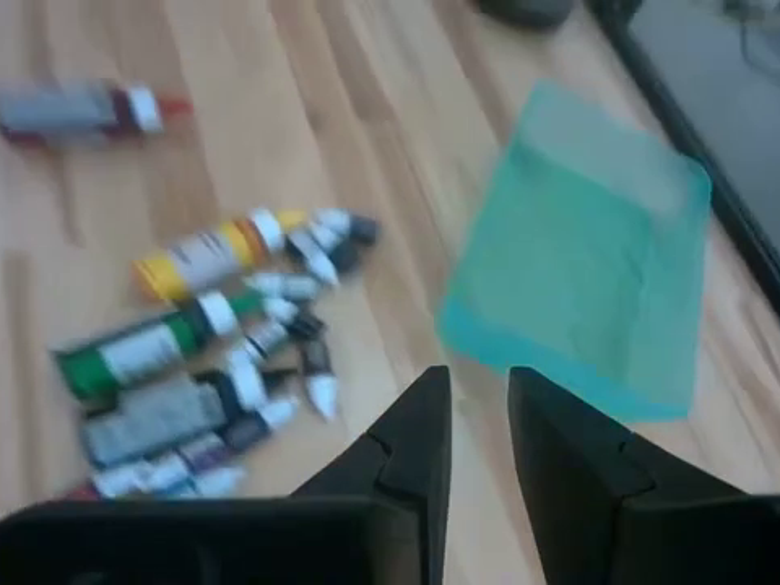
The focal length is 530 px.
Estimate how much forward motion is left before the fingertips draw even with the white cap near column 320, row 384. 20.1cm.
Shift needed to aim at the small red-capped bottle, excluding any forward motion? Left: 24.0cm; up: 4.7cm.
quick check: the white cap near column 320, row 384 left or right of the tool tip Left.
Project the fingertip-to-small red-capped bottle vector onto the approach axis: how long is it? 28.5cm.
